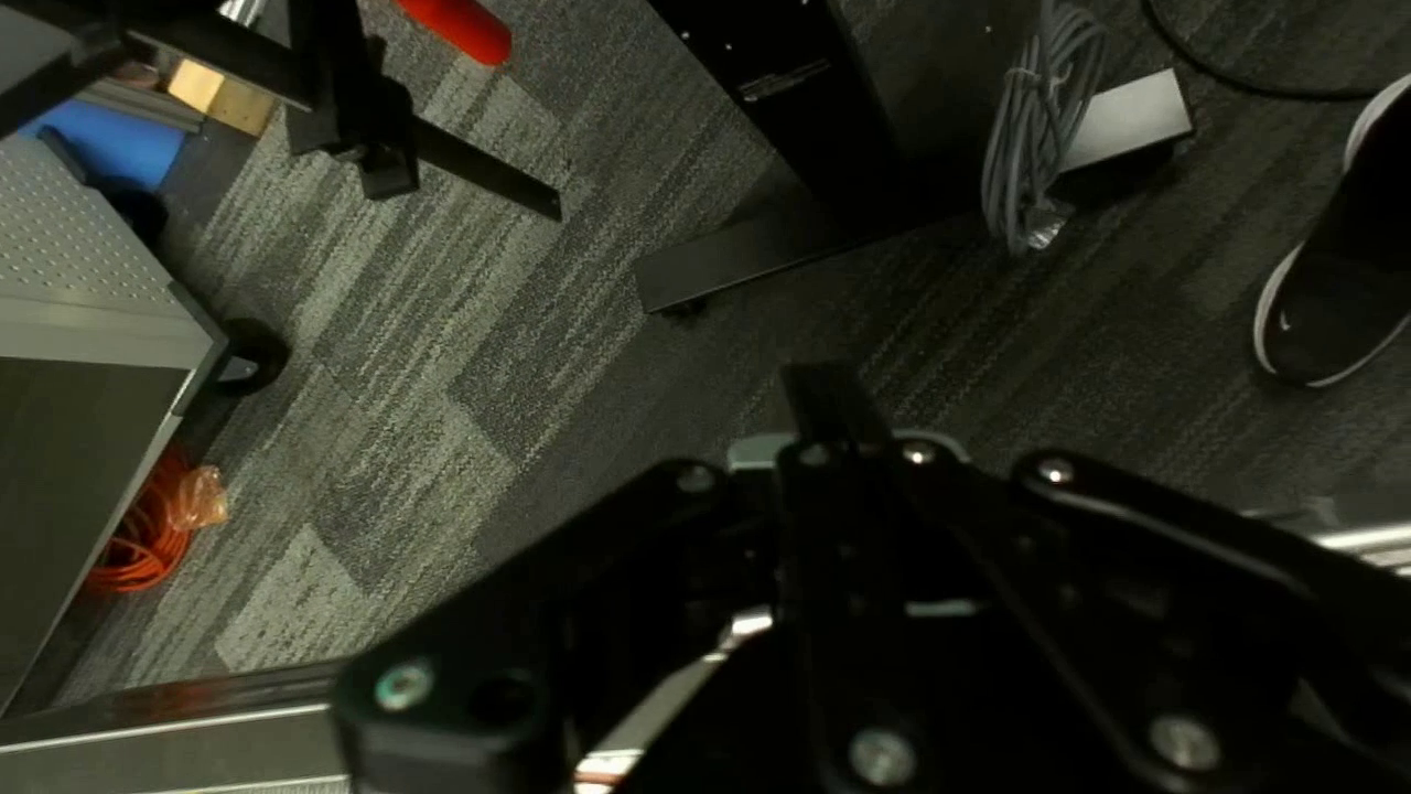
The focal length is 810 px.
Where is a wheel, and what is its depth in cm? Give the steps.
Location: (257, 358)
Opposite edges: (245, 396), (260, 321)
Apparent span = sqrt((260 - 245)^2 + (396 - 321)^2) = 76 px
Real span ≈ 12.7 cm
Distance from the camera = focal length * real span / apparent span = 810 * 12.7 / 76 = 135.4 cm
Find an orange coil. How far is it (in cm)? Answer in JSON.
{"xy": [143, 553], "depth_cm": 137.9}
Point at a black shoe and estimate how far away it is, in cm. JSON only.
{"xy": [1333, 255], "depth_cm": 82.7}
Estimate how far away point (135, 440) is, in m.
1.206
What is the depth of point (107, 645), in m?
1.450
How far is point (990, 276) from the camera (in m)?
0.970
